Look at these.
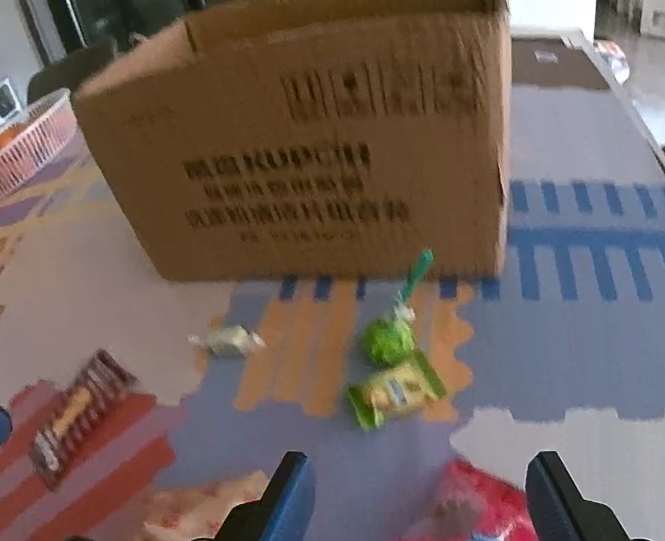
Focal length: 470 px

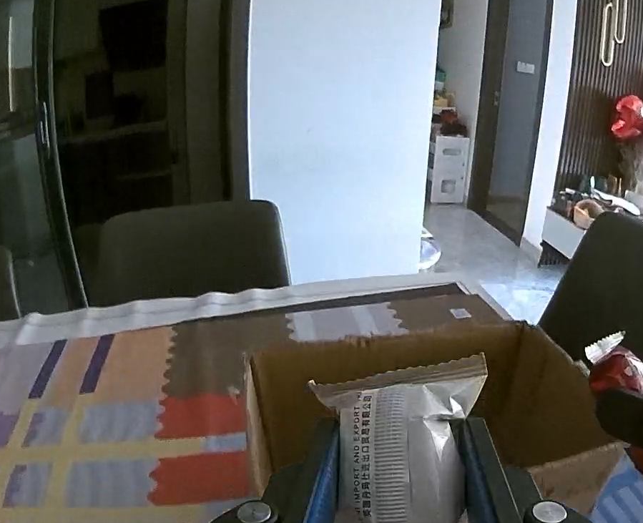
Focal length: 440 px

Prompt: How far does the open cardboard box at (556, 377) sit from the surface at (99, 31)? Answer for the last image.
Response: 146.2 inches.

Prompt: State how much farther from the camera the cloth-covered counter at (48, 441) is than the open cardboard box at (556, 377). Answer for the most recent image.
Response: 4.5 inches.

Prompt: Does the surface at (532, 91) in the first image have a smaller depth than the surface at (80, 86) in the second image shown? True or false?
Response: True.

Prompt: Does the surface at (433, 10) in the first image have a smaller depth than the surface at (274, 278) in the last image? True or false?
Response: True.

